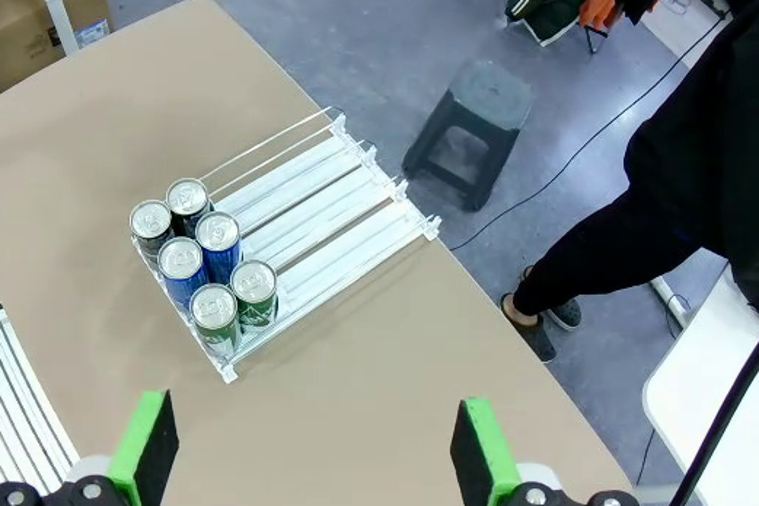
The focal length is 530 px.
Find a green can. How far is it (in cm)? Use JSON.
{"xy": [252, 277], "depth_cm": 57.7}
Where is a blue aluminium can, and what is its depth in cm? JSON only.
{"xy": [216, 229], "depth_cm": 59.7}
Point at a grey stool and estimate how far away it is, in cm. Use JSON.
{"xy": [485, 102], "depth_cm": 151.2}
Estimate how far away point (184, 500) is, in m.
0.60
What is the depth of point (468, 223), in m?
1.83
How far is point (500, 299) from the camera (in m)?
1.73
